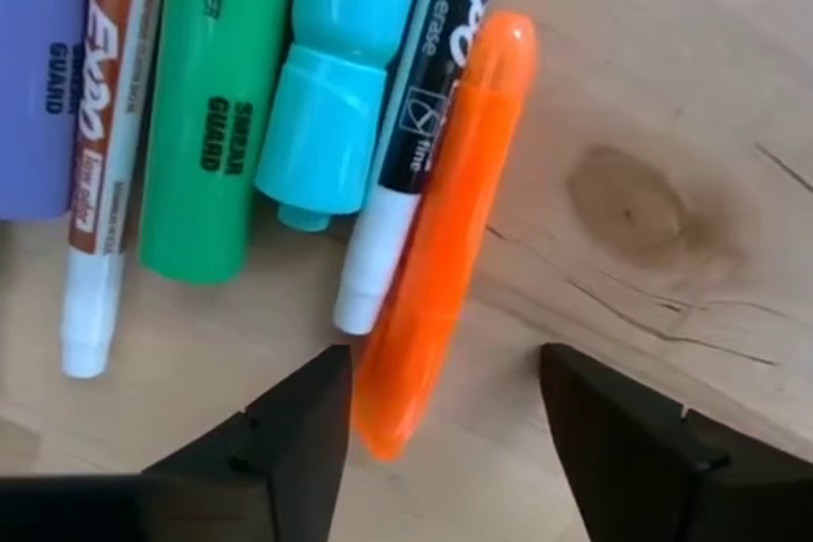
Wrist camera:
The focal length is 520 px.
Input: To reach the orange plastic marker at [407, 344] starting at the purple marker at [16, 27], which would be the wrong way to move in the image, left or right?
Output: left
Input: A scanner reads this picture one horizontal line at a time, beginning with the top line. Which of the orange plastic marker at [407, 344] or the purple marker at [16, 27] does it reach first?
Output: the purple marker
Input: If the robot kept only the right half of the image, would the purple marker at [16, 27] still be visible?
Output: no
